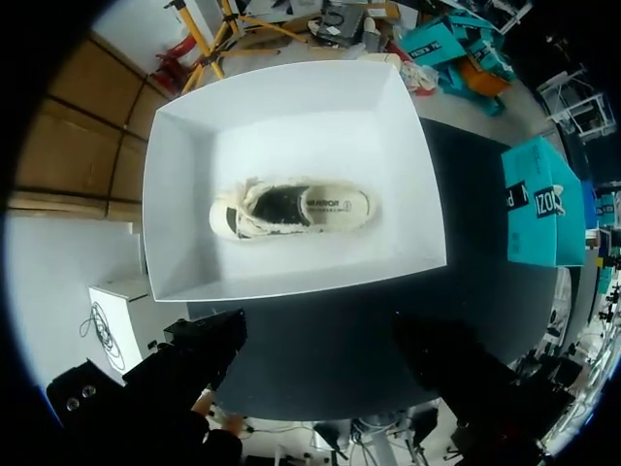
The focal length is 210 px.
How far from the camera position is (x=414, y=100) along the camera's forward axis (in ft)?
3.43

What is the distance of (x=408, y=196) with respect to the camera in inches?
10.96

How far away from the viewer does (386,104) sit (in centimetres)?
27.6

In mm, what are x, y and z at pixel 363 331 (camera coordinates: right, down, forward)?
(84, 170, 346)

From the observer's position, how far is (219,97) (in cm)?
23.6

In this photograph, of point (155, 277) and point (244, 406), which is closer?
point (155, 277)

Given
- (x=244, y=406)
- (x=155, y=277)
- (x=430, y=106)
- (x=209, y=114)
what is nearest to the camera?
(x=155, y=277)

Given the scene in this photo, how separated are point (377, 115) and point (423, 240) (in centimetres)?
25.2

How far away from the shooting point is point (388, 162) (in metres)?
0.33

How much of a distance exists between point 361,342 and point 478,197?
0.40 metres

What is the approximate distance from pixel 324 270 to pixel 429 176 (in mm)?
210

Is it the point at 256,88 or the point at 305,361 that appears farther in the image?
the point at 305,361

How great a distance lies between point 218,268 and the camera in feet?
1.12

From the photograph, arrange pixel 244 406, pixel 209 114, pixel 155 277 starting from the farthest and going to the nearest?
pixel 244 406 > pixel 209 114 > pixel 155 277

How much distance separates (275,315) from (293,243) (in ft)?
0.44

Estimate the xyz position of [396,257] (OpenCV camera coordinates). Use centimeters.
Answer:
(12.8, 3.0, 31.7)

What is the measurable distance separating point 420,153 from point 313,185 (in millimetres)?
153

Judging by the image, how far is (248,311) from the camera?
0.34m

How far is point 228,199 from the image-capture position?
10.84 inches

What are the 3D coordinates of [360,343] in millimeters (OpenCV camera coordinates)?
(80, 195, 346)

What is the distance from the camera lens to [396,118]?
0.852 feet

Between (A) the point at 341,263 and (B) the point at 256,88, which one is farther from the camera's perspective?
(A) the point at 341,263

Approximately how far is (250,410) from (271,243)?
41.2cm
